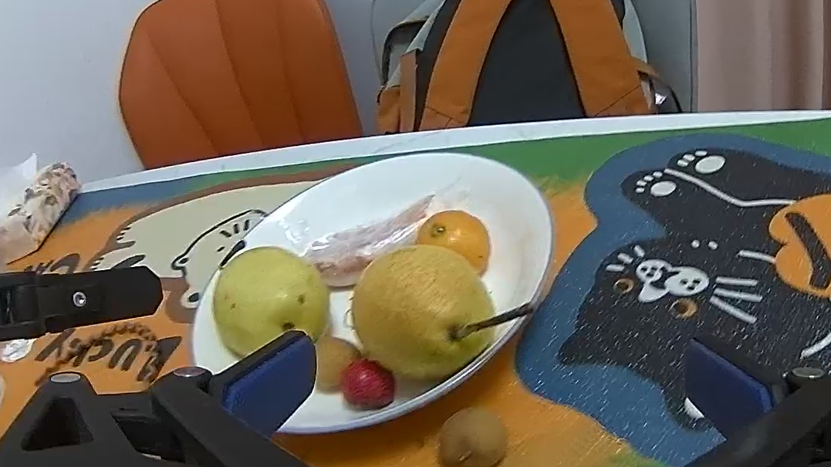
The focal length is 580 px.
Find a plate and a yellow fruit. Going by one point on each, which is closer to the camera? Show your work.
Plate: at (487, 188), depth ≈ 33.5 cm
Yellow fruit: at (418, 293), depth ≈ 22.3 cm
Compare the depths: 22.3 < 33.5
Closer to the camera: yellow fruit
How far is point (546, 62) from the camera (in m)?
0.65
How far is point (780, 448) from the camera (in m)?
0.07
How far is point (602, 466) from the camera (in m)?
0.21
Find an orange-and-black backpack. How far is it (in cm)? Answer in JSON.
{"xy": [517, 42], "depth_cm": 66.9}
